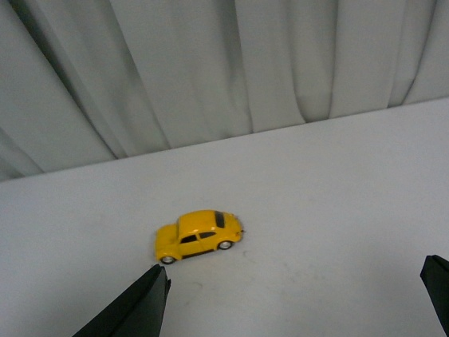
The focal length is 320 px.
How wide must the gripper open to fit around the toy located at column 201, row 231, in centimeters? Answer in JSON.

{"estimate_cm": 4.8}

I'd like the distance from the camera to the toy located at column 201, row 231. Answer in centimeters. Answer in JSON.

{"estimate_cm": 35.3}

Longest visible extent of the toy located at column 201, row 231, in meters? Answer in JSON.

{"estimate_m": 0.103}

